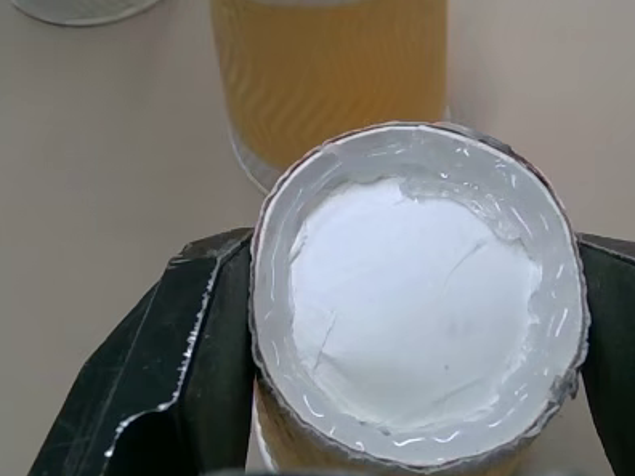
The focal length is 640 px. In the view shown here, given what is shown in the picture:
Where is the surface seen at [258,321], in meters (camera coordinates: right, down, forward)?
(-0.008, 0.012, 0.091)

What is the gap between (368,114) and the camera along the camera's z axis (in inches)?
6.17

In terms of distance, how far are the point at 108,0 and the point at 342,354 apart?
7.04 inches

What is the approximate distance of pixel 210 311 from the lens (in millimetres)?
74

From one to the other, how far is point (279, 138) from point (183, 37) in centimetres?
8.4

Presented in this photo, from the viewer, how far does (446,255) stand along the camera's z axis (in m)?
0.094

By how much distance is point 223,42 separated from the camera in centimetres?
15.1

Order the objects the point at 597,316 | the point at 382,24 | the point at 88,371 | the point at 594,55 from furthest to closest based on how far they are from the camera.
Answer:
the point at 594,55 → the point at 382,24 → the point at 597,316 → the point at 88,371

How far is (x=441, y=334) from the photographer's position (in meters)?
0.089

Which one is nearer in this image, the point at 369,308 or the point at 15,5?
the point at 369,308

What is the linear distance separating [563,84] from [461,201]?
135 mm

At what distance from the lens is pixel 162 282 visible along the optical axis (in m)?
0.080

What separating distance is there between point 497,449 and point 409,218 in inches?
1.43

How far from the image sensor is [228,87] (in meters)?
0.165

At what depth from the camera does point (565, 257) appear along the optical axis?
91 mm

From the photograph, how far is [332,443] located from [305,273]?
0.025m

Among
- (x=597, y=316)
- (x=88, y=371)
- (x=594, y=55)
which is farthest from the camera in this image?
(x=594, y=55)

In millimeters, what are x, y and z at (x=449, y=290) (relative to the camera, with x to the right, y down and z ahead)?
(19, 8, 92)

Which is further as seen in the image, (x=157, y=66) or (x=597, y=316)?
(x=157, y=66)

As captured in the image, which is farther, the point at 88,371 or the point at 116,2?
the point at 116,2

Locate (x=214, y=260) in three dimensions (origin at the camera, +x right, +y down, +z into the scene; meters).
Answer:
(-0.014, 0.003, 0.086)

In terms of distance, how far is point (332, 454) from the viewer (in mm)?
83

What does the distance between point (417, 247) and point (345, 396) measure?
25mm
